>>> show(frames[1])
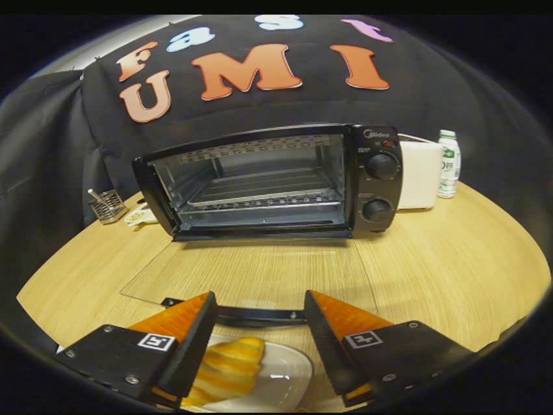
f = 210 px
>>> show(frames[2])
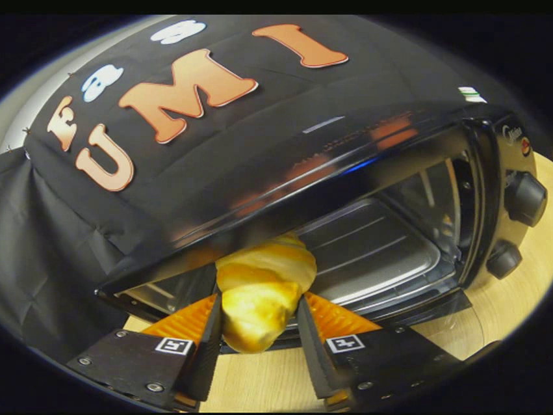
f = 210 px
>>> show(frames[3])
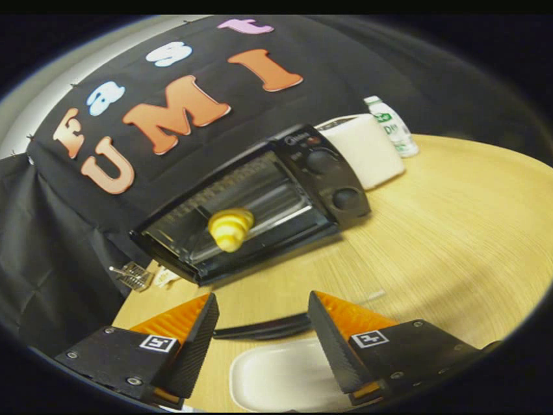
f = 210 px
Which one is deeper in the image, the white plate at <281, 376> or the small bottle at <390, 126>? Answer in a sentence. Between the small bottle at <390, 126> and the white plate at <281, 376>, the object deeper in the scene is the small bottle.
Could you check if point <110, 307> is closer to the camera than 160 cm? yes
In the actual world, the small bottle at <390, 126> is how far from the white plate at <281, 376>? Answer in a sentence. The white plate at <281, 376> lies at a distance from the small bottle at <390, 126> of about 55.0 cm.
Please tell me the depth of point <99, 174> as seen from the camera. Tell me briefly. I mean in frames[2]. Along the camera's viewing axis, point <99, 174> is 61.5 cm out.
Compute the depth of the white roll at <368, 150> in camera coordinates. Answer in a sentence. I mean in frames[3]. The range from the camera to the white roll at <368, 150> is 37.0 cm.
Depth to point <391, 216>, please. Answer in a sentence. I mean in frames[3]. The estimated depth of point <391, 216> from the camera is 30.2 cm.
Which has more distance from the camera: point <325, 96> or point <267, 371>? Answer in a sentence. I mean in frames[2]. Of point <267, 371> and point <325, 96>, the one farther from the camera is point <325, 96>.
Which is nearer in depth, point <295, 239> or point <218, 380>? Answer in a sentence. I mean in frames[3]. Looking at point <295, 239> and point <218, 380>, what sits nearer the lens is point <218, 380>.
